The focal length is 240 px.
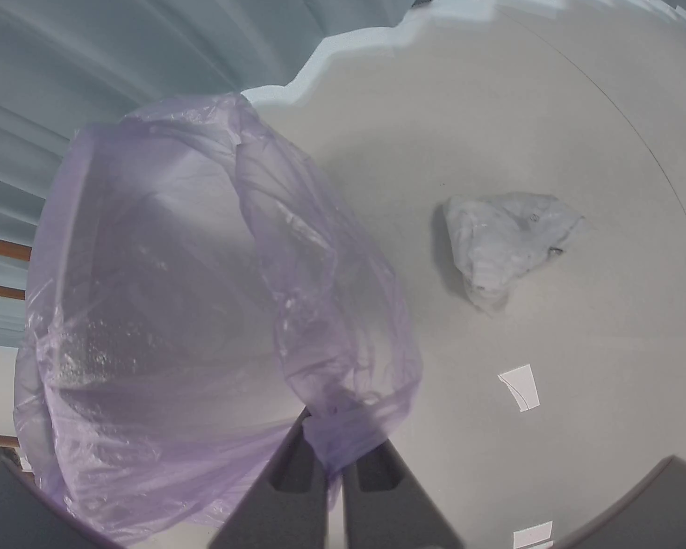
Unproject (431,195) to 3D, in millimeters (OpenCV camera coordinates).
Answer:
(97, -87, 250)

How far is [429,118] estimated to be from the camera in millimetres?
263

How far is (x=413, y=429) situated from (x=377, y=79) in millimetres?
460

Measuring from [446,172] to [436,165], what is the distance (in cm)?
1.4

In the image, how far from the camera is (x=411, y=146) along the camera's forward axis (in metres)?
0.267

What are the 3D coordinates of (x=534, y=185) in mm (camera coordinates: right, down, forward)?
(201, -93, 204)

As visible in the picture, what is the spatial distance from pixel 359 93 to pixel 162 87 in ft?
1.039

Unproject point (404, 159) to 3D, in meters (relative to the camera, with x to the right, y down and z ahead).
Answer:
(0.075, -0.138, 0.268)

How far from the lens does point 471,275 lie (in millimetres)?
164

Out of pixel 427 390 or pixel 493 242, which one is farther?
pixel 427 390

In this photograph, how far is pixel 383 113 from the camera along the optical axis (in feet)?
0.950

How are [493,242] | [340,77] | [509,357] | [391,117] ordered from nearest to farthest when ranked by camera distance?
[493,242] → [509,357] → [391,117] → [340,77]

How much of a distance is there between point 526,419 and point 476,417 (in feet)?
0.161

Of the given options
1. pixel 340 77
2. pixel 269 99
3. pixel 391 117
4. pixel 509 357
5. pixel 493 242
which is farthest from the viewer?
pixel 269 99

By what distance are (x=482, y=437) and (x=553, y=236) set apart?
189 millimetres

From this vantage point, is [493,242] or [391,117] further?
[391,117]

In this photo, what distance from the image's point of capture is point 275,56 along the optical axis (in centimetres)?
30.2

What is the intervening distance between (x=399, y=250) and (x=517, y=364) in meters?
0.163

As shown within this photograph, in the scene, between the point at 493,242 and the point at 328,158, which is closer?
the point at 493,242

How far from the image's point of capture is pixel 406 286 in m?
0.243

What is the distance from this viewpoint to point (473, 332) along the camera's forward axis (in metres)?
0.210

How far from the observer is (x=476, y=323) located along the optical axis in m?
0.210

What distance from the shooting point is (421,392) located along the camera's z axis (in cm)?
21.7
